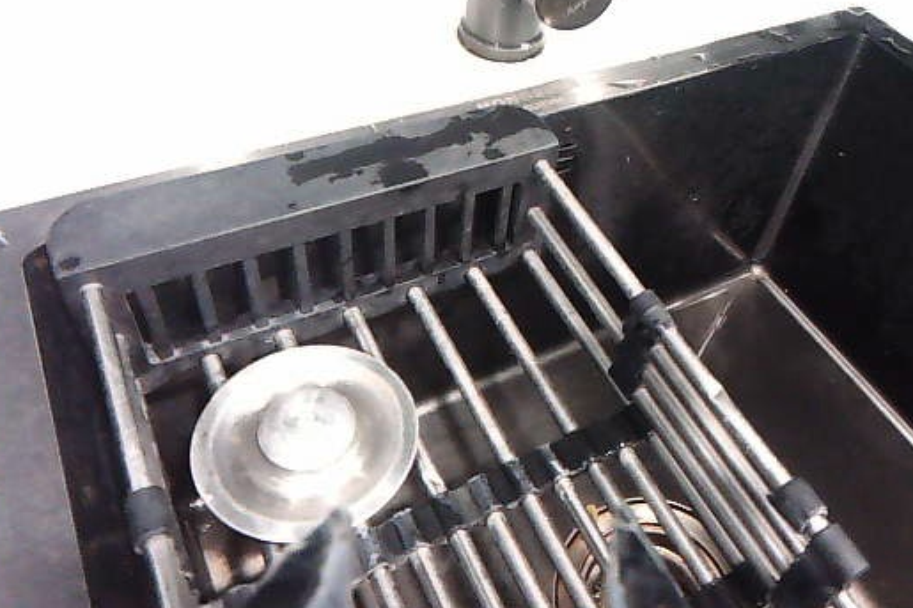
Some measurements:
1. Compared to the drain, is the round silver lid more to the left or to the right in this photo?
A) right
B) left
B)
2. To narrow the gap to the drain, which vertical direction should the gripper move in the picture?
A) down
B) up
A)
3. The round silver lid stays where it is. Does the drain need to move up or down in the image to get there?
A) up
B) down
A)
